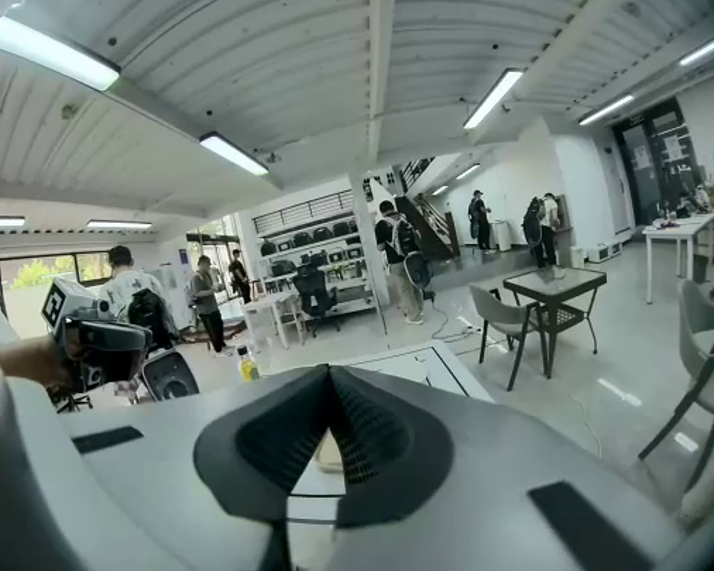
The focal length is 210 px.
1. what depth is the bottle at <249, 365> at
[a] 1.25 m [b] 0.68 m
[b]
2. Estimate the camera's range to the spot at pixel <405, 333>.
[a] 1.49 m [b] 0.77 m [c] 2.89 m [d] 5.63 m
[c]
3. Please tell me the depth of the spot at pixel <352, 313> as seen from the camera.
[a] 2.28 m [b] 7.59 m [c] 13.83 m [d] 4.16 m
[d]
